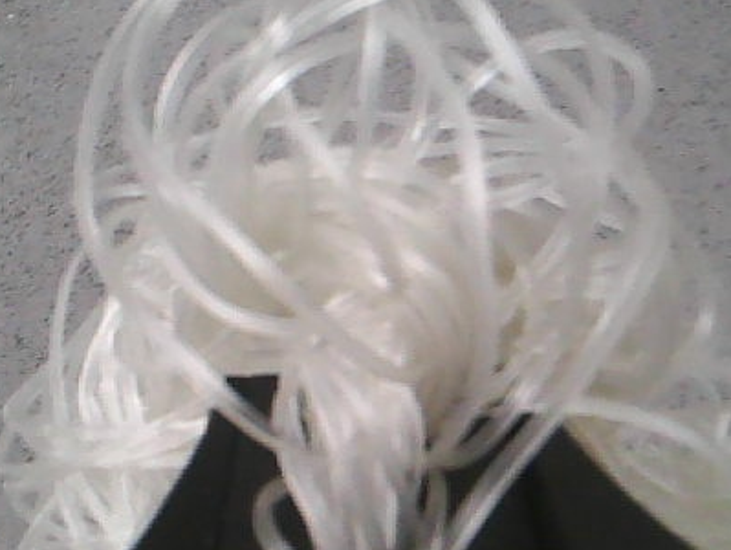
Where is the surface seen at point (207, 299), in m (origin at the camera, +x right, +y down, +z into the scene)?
(-0.022, 0.003, 0.124)

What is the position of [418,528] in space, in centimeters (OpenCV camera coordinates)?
(0.5, 2.5, 9.4)

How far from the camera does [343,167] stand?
0.135m

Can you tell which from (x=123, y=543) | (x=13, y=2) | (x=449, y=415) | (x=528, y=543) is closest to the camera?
(x=528, y=543)

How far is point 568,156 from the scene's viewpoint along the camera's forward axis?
0.155 metres

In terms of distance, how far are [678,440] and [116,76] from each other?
1.352ft

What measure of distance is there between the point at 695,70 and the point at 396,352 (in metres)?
0.450

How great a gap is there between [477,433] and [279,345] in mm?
29

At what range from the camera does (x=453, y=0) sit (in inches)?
21.53

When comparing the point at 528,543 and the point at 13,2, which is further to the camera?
the point at 13,2

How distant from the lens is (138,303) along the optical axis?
13.4cm

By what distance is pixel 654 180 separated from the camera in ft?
1.532

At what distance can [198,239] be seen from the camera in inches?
5.15

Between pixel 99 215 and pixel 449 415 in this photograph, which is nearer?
pixel 449 415

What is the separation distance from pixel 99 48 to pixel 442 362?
18.95 inches

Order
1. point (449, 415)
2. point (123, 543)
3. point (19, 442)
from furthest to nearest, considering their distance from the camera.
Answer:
point (19, 442), point (123, 543), point (449, 415)

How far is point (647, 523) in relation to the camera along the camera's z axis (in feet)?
0.281

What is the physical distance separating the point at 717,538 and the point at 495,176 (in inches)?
6.17

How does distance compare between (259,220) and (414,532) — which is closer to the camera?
(414,532)

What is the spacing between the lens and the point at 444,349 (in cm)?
12.2

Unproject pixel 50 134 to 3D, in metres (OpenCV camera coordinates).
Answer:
(-0.180, -0.080, 0.510)

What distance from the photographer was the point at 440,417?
11.1 centimetres

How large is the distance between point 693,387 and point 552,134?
0.295m
